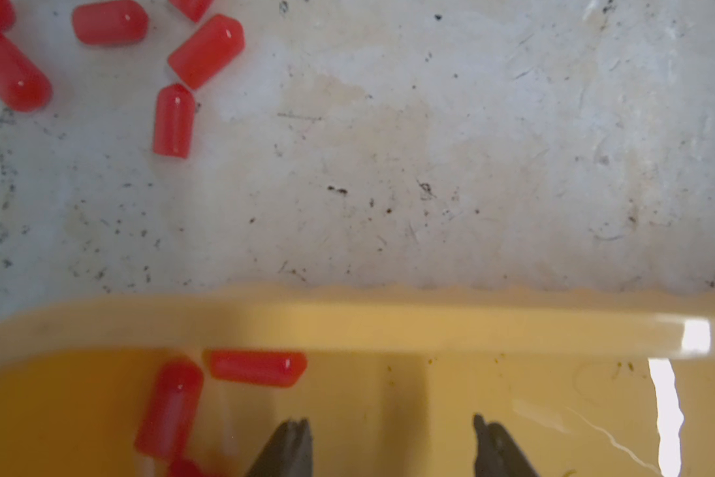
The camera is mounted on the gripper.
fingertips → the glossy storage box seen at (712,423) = 0.09 m
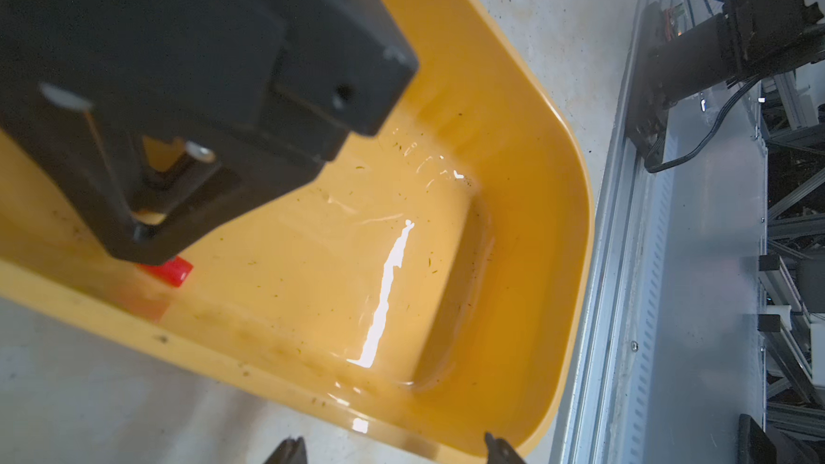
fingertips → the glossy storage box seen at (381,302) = 0.08 m
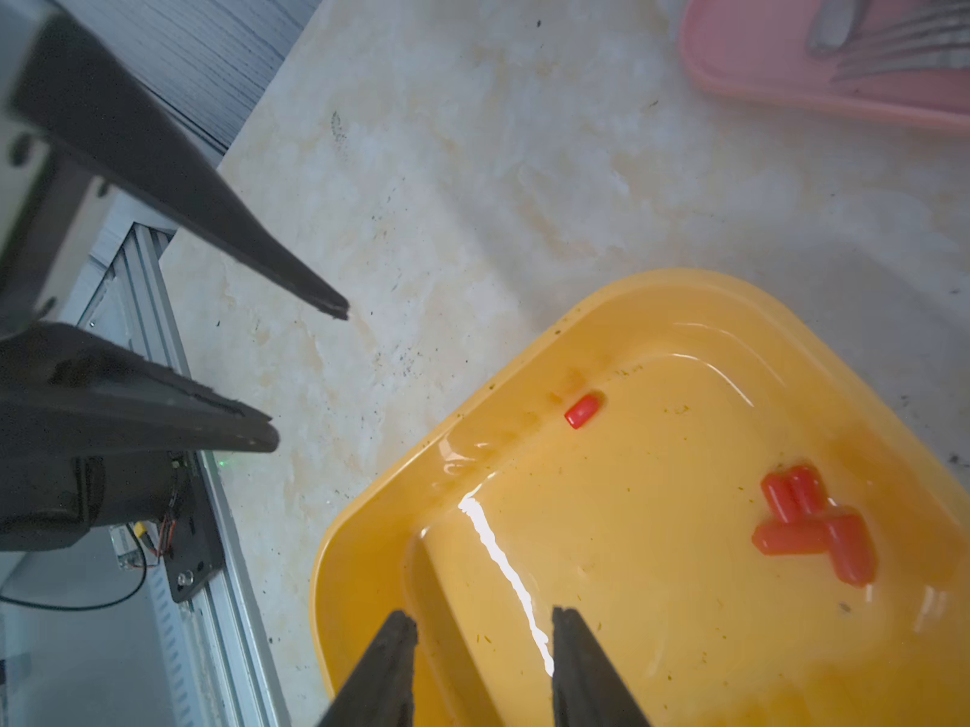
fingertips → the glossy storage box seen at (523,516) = 0.13 m
